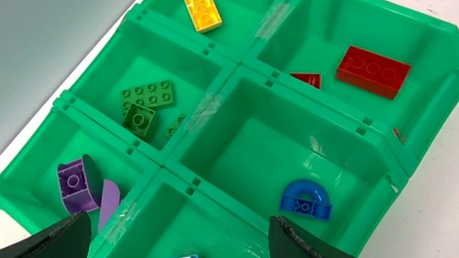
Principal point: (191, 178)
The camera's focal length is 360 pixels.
in camera coordinates (x right, y up, z backward), what is the position of the blue arch? use cm.
(10.8, -2.1, -34.2)
